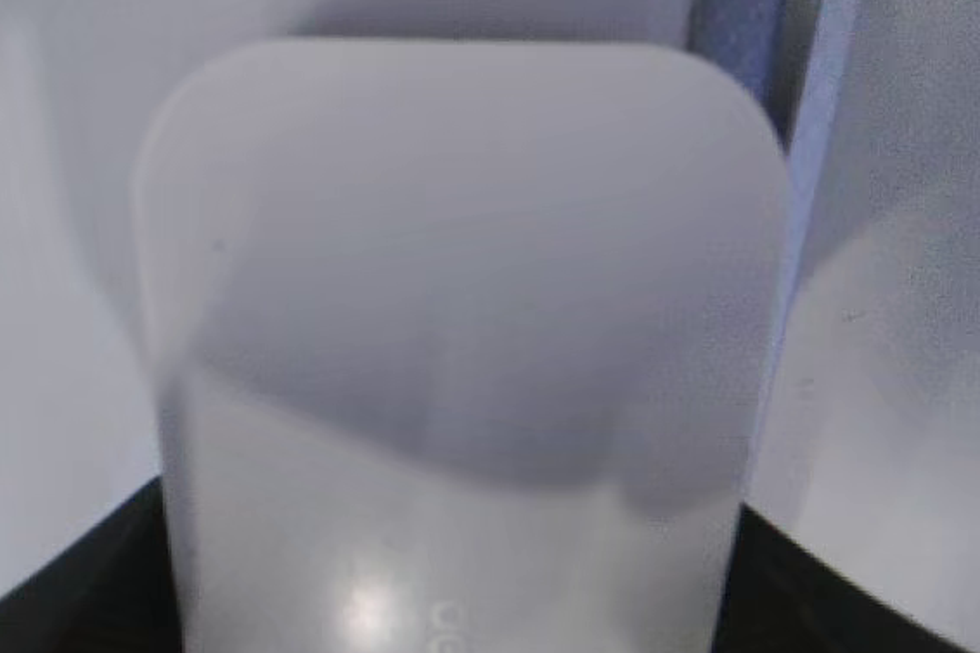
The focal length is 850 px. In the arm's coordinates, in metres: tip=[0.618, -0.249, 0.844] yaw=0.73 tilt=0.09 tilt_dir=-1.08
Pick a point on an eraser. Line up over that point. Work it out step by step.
Eraser: pixel (461, 309)
Spot straight below the gripper: (421, 524)
Gap right in the image ≈ 0.004 m
Gap up in the image ≈ 0.042 m
Image right, in the arm's axes = (cos(yaw), sin(yaw)) = (cos(0.73), sin(0.73)) = (0.745, 0.667)
Image up, in the arm's axes = (-sin(yaw), cos(yaw)) = (-0.667, 0.745)
Move = gap right · image right + gap up · image up = 0.004 · (0.745, 0.667) + 0.042 · (-0.667, 0.745) = (-0.025, 0.034) m
New position = tip + move = (0.618, -0.249) + (-0.025, 0.034) = (0.593, -0.215) m
Distance to move = √((-0.025)² + 0.034²) = 0.042 m
Already lined up (within 0.02 m)? 0.042 ≥ 0.02, so no
